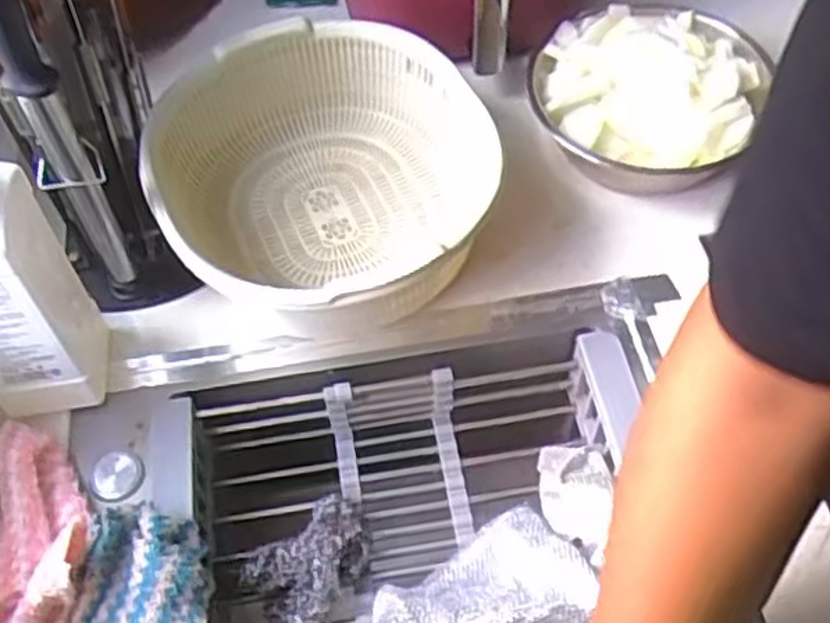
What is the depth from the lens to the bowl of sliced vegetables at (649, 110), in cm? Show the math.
Edges: (528, 89), (770, 89)
Physical span across the view ≈ 21.6 cm
Span in pixels = 770 - 528 = 242 px
Focal length ≈ 870 px
Depth = focal length × physical span / span in pixels = 870 × 21.6 / 242 = 77.7 cm
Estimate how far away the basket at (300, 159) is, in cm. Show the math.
Edges: (140, 177), (502, 177)
Physical span across the view ≈ 30.1 cm
Span in pixels = 502 - 140 = 362 px
Depth = focal length × physical span / span in pixels = 870 × 30.1 / 362 = 72.3 cm
